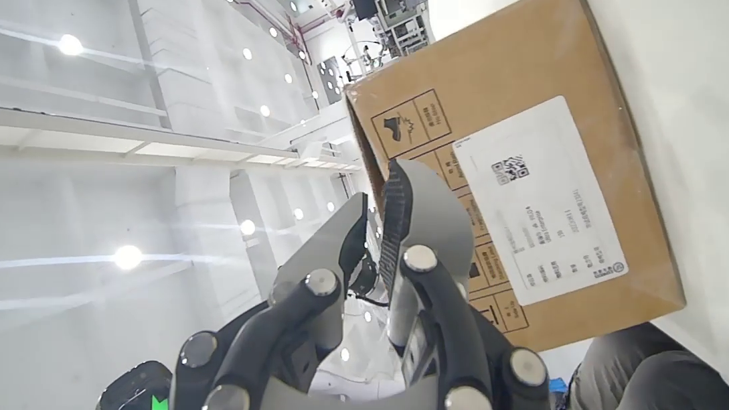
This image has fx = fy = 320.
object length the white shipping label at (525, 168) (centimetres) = 12.8
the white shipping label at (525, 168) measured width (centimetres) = 7.6
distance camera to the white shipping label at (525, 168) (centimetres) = 20.9
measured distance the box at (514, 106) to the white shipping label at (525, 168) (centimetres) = 4.1
